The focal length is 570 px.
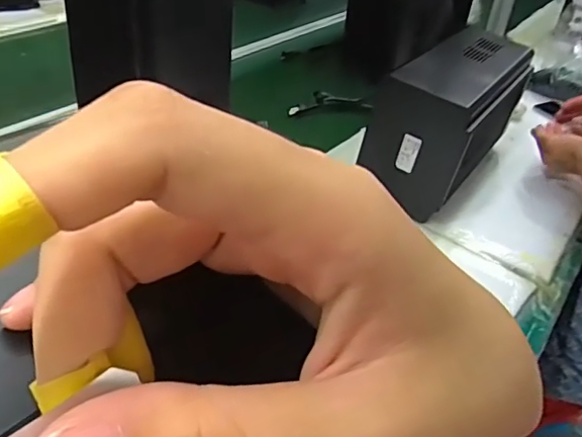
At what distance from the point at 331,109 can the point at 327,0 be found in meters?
0.726

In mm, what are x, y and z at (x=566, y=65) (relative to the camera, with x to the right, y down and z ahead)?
(640, -356, 1331)

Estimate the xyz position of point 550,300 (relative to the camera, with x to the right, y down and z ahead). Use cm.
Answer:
(33.8, 10.7, 74.5)

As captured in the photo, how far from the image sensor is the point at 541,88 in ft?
4.250

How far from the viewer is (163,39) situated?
0.679 meters

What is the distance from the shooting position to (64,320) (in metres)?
0.098

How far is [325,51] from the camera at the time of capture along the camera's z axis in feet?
4.518

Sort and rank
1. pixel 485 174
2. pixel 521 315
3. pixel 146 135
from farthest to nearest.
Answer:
1. pixel 485 174
2. pixel 521 315
3. pixel 146 135

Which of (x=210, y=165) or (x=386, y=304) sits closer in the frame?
(x=210, y=165)

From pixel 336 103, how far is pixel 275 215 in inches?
42.24

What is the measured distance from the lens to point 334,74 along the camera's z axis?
1.381 m

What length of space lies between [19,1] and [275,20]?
0.682 metres

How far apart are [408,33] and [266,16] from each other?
608mm

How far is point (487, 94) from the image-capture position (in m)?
0.810

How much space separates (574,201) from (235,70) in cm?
83.6

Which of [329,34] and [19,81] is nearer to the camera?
[19,81]

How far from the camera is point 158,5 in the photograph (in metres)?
0.656

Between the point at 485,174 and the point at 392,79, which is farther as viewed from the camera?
the point at 485,174

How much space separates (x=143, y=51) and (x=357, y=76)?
689mm

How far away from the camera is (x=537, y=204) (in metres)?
0.892

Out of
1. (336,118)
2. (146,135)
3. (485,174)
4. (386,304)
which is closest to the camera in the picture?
(146,135)

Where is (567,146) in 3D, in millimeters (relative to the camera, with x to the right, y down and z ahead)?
(429, -112, 888)

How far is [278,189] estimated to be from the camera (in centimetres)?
9.2
